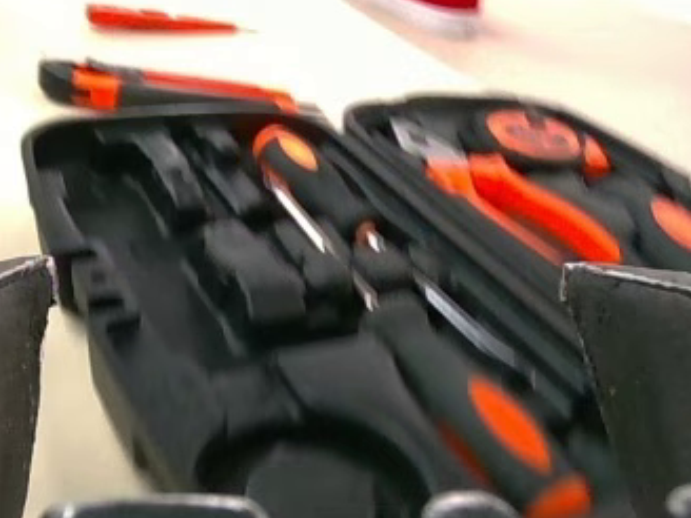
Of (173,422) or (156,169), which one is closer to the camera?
(173,422)

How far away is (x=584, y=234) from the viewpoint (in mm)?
335

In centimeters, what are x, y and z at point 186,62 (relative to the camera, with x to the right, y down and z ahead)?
(-10.2, -12.6, 52.1)

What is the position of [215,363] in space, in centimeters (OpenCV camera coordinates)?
(-4.1, 3.3, 25.9)

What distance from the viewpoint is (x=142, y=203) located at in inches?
13.14

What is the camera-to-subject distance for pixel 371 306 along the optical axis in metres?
0.283

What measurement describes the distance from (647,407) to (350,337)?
193 millimetres

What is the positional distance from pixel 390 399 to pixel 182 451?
6.3 centimetres

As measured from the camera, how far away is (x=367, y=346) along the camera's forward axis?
0.252 m

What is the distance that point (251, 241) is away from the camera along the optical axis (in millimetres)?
292

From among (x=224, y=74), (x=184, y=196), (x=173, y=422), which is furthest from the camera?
(x=224, y=74)

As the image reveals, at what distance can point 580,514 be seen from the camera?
0.213 metres

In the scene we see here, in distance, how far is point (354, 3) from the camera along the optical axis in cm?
73.7

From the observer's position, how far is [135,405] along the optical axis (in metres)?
0.210

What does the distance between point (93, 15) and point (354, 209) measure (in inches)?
11.70

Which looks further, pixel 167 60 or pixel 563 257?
pixel 167 60

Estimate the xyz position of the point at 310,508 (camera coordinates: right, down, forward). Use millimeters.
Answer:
(-9, 61, 203)

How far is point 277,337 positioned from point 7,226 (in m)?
0.124

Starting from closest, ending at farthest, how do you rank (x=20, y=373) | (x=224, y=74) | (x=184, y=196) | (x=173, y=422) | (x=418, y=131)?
(x=20, y=373)
(x=173, y=422)
(x=184, y=196)
(x=418, y=131)
(x=224, y=74)

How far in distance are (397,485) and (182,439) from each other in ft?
0.185

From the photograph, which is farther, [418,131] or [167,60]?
[167,60]

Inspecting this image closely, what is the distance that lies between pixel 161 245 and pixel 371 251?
80mm

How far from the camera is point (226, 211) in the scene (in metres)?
0.335
